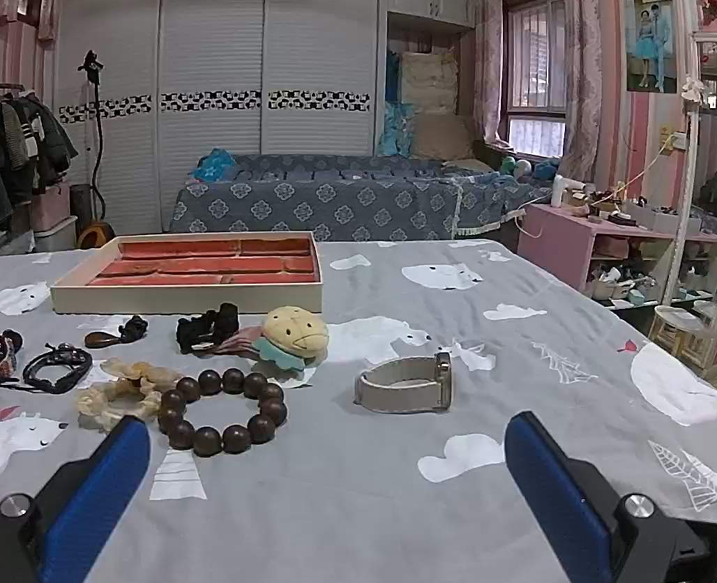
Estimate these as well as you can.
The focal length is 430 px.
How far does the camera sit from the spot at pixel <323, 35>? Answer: 129.3 inches
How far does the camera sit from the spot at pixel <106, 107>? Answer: 118.6 inches
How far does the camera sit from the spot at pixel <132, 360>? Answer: 14.0 inches
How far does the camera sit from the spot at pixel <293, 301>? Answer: 18.3 inches
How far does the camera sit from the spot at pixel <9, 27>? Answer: 75.2 inches
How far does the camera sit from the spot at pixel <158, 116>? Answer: 125.6 inches
